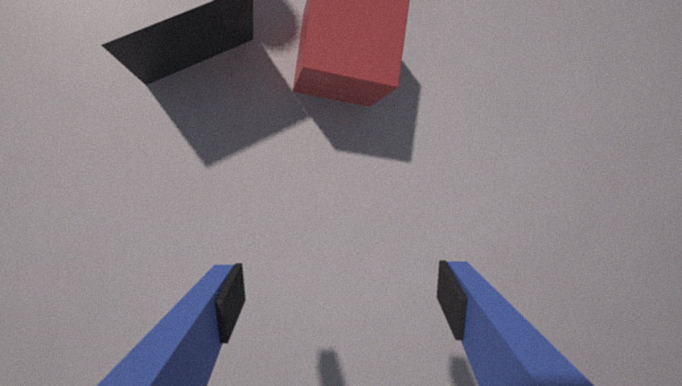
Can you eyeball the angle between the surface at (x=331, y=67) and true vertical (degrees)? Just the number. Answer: 90
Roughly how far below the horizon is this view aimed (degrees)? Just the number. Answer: 77
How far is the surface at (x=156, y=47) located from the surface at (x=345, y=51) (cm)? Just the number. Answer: 8
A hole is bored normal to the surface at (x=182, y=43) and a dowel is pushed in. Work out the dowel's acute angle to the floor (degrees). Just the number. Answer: 0
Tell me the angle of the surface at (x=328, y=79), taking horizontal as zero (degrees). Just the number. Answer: 90
